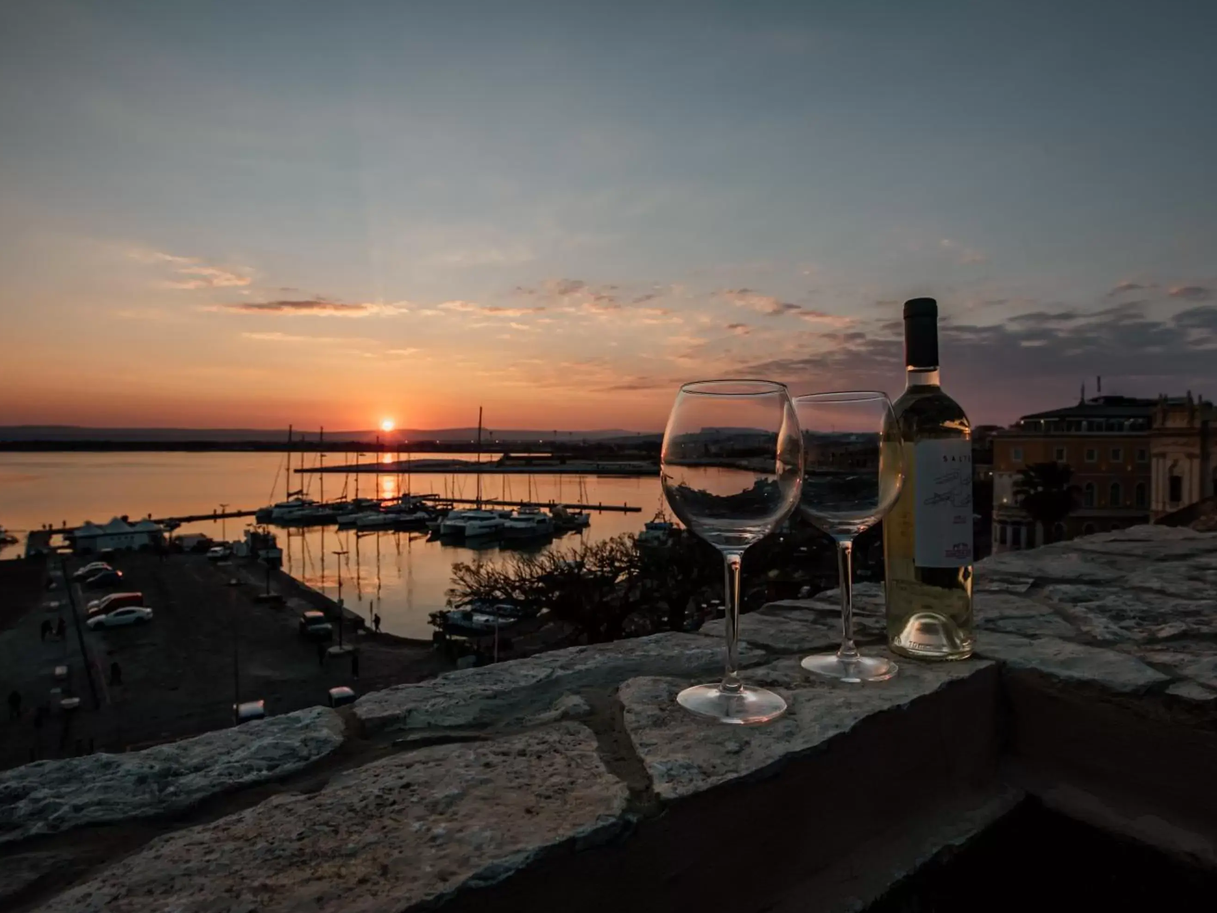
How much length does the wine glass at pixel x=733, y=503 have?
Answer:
258 mm.
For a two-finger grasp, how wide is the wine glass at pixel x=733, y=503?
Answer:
96 mm.
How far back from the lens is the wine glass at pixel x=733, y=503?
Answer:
639 mm.
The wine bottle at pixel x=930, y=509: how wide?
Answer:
67 mm.
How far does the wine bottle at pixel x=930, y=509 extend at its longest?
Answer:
290 mm.
